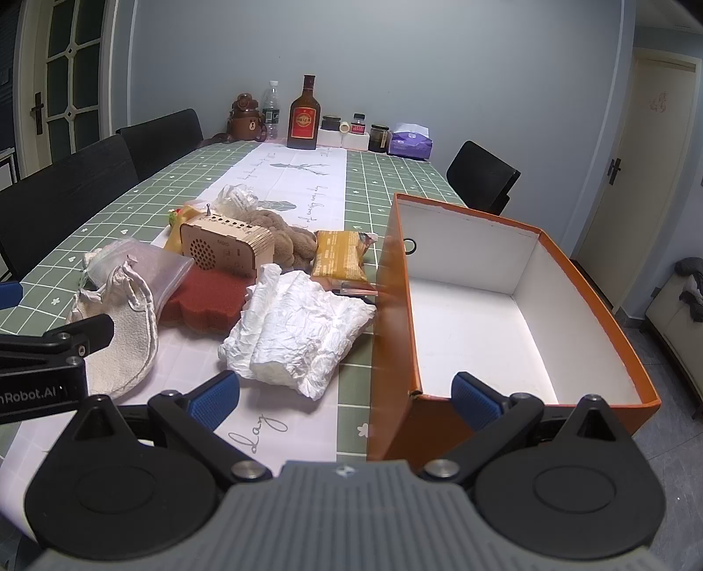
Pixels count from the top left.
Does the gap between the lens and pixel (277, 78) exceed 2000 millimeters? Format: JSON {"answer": false}
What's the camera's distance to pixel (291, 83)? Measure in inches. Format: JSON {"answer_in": 39.4}
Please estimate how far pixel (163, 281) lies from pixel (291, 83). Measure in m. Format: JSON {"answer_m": 1.035}
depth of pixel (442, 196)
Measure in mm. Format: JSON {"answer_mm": 782}
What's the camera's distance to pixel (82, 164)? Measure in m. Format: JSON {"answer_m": 0.472}
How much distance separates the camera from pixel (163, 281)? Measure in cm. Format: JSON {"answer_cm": 29.5}
